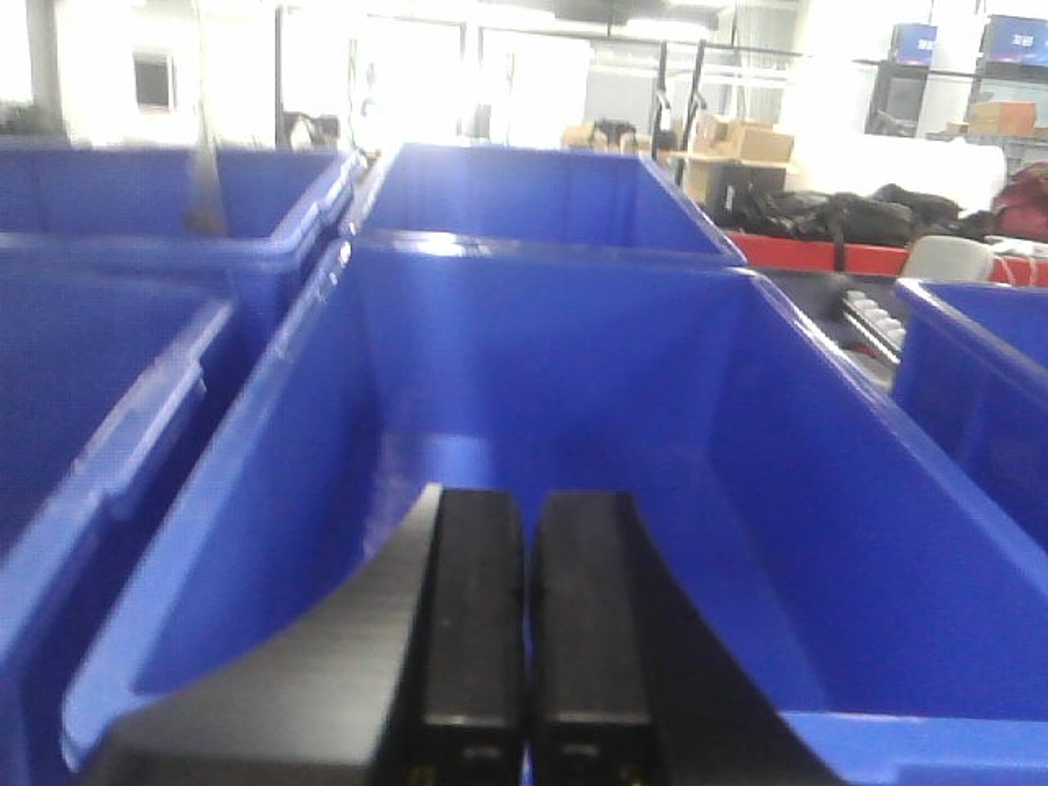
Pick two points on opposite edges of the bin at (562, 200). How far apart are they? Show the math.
Real size ≈ 34.3 cm
Edges: (362, 186), (701, 211)
Apparent size = √((701 − 362)² + (211 − 186)²) = 340 px
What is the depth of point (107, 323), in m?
0.526
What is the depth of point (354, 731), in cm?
6.3
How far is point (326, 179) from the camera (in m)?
0.722
